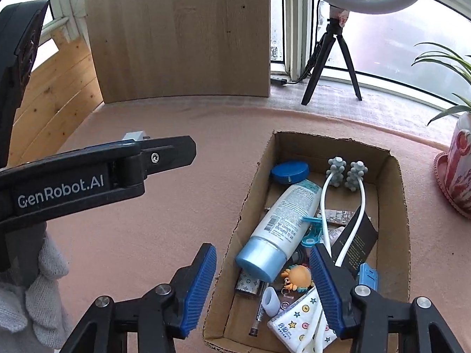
Q: how far the cardboard box at (230, 315) from the tripod at (334, 30)
A: 48.9 centimeters.
Q: Does the bottle surpass 6.3 centimeters in width?
A: No.
Q: Which has more distance from the camera: the wooden board at (180, 24) or the cardboard box?
A: The wooden board.
